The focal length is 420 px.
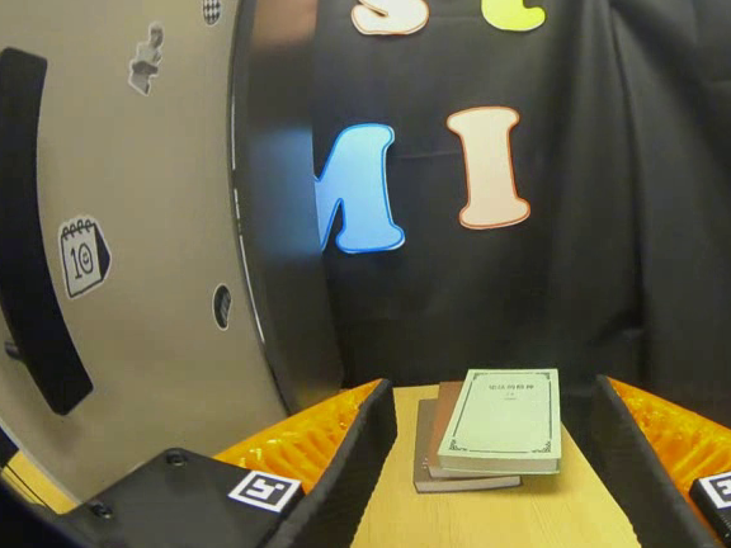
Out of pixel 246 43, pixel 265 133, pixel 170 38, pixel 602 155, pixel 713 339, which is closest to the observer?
pixel 170 38

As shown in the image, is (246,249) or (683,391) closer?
(246,249)

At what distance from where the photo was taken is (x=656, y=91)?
56.2 centimetres

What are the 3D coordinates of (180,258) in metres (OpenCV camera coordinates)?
(-0.148, -0.008, 0.298)

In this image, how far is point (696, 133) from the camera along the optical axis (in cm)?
50.5

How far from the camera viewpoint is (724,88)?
0.41 m

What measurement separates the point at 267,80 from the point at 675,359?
89.1 cm

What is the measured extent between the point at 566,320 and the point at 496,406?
397 millimetres

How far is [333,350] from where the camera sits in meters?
0.72

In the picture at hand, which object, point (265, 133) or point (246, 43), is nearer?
point (246, 43)

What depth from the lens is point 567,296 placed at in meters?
0.83

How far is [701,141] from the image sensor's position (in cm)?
49.9

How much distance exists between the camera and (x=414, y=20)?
772mm

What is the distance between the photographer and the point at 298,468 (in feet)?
0.33

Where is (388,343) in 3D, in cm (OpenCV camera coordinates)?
(4.7, 17.6, 90.3)

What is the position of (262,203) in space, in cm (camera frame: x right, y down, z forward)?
(-11.6, -8.1, 42.8)

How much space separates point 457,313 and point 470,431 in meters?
0.39

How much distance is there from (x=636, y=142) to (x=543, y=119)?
221 mm

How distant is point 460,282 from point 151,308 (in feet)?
2.30

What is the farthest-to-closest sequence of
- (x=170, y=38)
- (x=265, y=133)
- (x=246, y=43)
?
(x=265, y=133), (x=246, y=43), (x=170, y=38)

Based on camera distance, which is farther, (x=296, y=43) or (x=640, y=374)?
(x=640, y=374)

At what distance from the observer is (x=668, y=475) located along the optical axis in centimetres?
6.6

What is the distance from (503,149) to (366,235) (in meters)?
0.36
